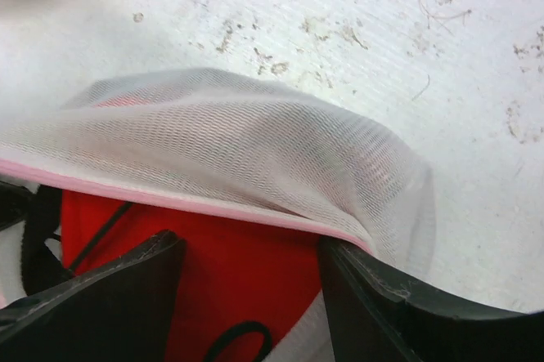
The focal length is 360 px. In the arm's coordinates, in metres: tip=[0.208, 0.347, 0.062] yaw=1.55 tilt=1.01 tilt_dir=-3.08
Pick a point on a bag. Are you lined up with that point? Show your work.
Bag: at (274, 210)
Where the gripper would land, going straight down: (248, 239)
Gap right in the image: about 0.013 m
Gap up in the image: about 0.010 m
Image right, in the arm's axes = (cos(yaw), sin(yaw)) = (cos(1.55), sin(1.55)) = (0.021, 1.000)
Image up, in the arm's axes = (-sin(yaw), cos(yaw)) = (-1.000, 0.021)
Move = gap right * image right + gap up * image up = 0.013 * (0.021, 1.000) + 0.010 * (-1.000, 0.021) = (-0.010, 0.013) m
Goal = tip + move = (0.208, 0.347) + (-0.010, 0.013) = (0.198, 0.360) m
Distance to move = sqrt((-0.010)^2 + 0.013^2) = 0.016 m
Lined up (within 0.02 m)? 0.016 < 0.02, so yes
